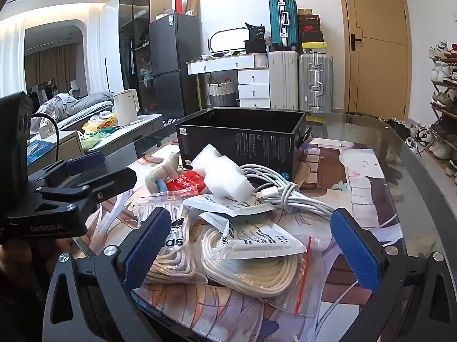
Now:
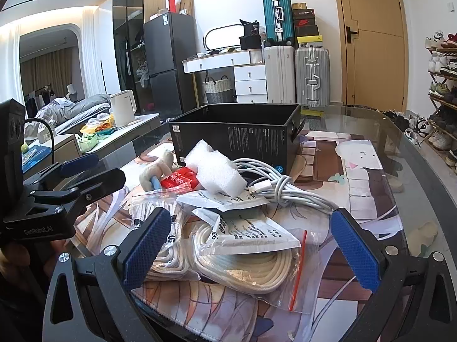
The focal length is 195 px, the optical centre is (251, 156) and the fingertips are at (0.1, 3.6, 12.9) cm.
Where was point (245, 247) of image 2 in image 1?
[254, 251]
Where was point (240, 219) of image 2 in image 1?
[247, 225]
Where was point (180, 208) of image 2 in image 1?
[186, 211]
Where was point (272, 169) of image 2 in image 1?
[278, 175]
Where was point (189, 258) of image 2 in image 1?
[197, 261]
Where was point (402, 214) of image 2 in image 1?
[402, 222]
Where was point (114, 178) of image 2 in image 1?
[126, 178]
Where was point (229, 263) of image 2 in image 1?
[237, 267]
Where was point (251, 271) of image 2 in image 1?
[257, 275]
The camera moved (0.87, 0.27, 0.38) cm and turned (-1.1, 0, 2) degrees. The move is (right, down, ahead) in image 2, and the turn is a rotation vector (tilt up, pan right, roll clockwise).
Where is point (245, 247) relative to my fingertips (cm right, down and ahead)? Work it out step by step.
Match in image 1: (254, 251)
Lens distortion: too large to triangulate
Estimated depth ≈ 12.0 cm
Right of the camera ≈ -0.4 cm
Down from the camera ≈ 6.1 cm
From the fingertips = (right, down, depth) - fingertips = (-0.4, 6.1, 12.0) - (0.1, 3.6, 12.9) = (-0.5, 2.5, -0.9) cm
Would closing now pinch that exact spot? no
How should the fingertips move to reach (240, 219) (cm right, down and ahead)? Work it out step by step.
Match in image 1: (247, 225)
Lens distortion: small
Corrected for the turn = (247, 225) rotated by (1.1, 0, -2) degrees = (249, 221)
Parallax in x = 249 - 240 = 9 px, too small to triangulate
Estimated depth ≈ 16.6 cm
Right of the camera ≈ -1.0 cm
Down from the camera ≈ 5.7 cm
From the fingertips = (right, down, depth) - fingertips = (-1.0, 5.7, 16.6) - (0.1, 3.6, 12.9) = (-1.1, 2.1, 3.7) cm
Would closing now pinch that exact spot? no
